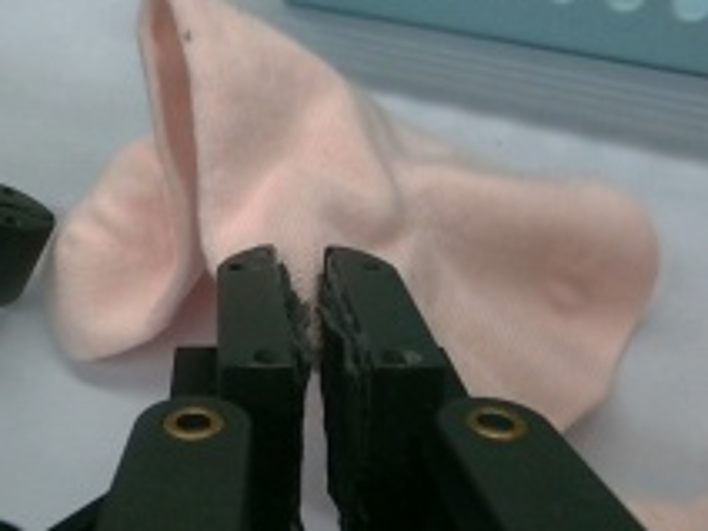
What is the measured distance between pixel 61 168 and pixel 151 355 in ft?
0.24

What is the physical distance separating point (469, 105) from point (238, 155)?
0.09 metres

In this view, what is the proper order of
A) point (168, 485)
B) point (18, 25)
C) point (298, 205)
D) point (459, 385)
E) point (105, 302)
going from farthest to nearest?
point (18, 25)
point (105, 302)
point (298, 205)
point (459, 385)
point (168, 485)

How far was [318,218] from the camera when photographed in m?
0.13

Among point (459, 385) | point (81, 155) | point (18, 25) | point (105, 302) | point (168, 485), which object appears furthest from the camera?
point (18, 25)

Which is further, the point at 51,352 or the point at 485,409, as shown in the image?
the point at 51,352

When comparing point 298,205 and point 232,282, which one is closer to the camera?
point 232,282

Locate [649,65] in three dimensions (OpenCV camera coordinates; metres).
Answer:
(0.076, -0.053, 0.204)

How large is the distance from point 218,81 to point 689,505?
0.10m

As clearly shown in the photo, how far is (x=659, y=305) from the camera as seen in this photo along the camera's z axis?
6.22 inches

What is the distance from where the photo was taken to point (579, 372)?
0.460 ft

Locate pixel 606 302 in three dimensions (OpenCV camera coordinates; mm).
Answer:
(48, 7, 151)

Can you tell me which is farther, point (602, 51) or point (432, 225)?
point (602, 51)

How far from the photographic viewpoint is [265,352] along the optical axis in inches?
3.09

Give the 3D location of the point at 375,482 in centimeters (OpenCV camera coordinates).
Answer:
(0.2, 2.3, 7.8)

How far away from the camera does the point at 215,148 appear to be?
0.433 feet

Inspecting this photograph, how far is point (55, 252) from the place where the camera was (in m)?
0.16

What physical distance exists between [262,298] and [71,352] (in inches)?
3.42

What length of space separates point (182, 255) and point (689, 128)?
0.429ft

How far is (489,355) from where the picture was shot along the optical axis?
0.458 ft

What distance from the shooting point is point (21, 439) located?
14.7cm

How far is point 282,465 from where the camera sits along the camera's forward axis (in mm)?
78
